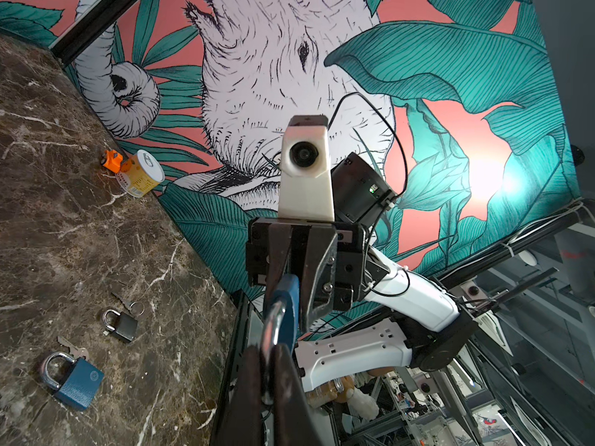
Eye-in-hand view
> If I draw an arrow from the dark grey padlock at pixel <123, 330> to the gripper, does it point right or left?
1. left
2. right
2.
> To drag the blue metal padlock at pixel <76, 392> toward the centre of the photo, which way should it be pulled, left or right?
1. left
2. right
2.
